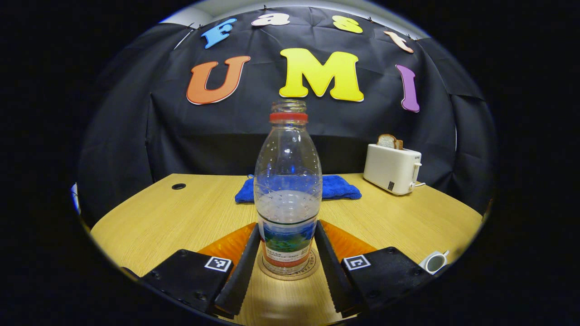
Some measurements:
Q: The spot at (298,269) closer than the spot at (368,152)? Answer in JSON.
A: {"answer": true}
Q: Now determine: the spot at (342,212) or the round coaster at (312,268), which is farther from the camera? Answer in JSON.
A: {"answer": "spot at (342,212)"}
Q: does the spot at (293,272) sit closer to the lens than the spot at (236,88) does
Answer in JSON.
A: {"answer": true}
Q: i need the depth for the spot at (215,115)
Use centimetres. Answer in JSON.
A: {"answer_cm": 46.8}
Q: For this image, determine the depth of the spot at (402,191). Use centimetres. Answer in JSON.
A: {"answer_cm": 34.5}
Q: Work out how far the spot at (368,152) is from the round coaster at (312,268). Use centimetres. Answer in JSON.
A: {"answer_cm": 49.1}
